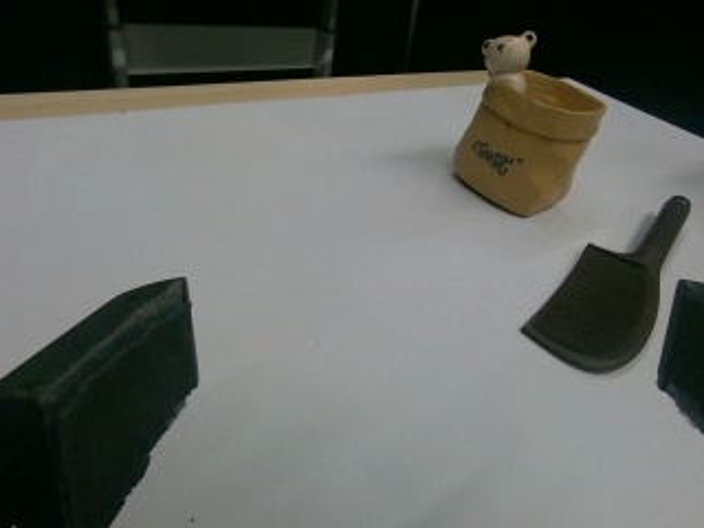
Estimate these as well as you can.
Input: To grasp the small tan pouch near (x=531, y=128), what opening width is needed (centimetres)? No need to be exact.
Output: 7 cm
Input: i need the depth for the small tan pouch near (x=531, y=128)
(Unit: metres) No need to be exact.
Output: 0.30 m
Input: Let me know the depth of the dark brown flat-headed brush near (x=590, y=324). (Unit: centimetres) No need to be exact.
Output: 24 cm
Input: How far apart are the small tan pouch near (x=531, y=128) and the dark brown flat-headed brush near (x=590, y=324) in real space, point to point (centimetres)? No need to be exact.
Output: 13 cm
